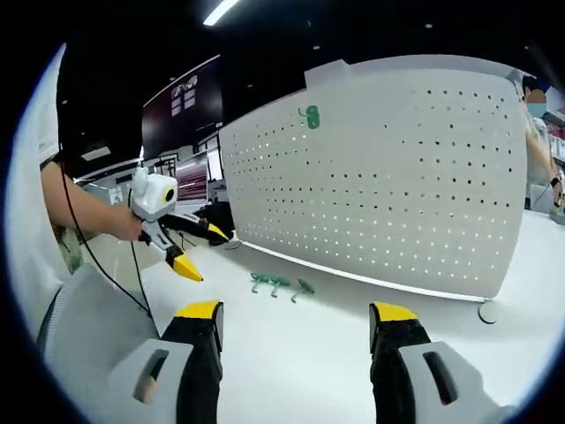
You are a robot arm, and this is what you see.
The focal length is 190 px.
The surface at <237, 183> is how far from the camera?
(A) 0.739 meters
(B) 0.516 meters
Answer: B
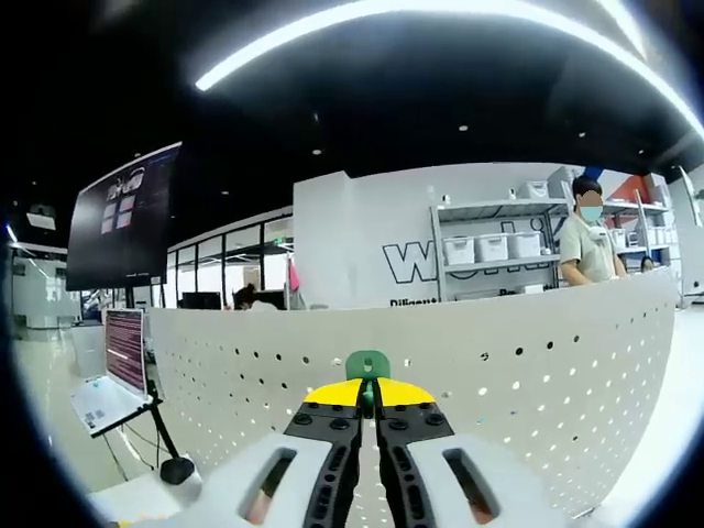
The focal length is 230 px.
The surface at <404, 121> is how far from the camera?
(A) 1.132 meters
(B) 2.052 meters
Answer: B
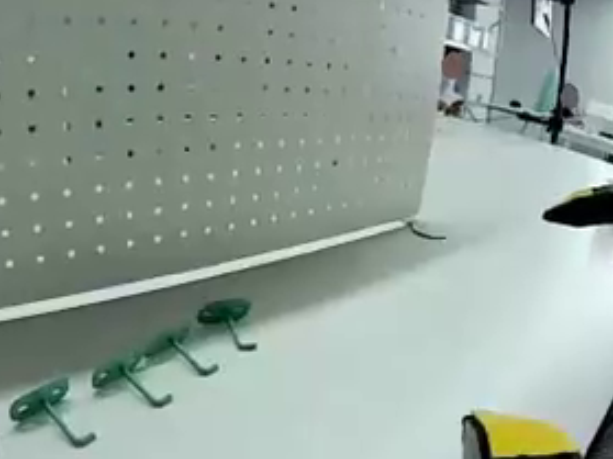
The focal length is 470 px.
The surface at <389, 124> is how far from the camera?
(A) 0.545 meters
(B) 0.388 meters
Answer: A
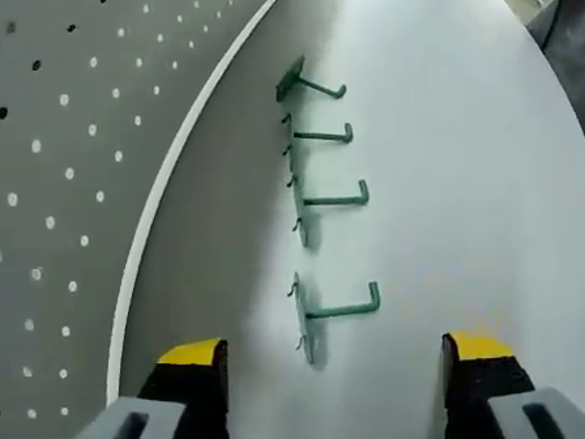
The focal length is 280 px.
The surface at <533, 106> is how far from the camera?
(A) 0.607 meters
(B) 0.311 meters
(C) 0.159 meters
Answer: C
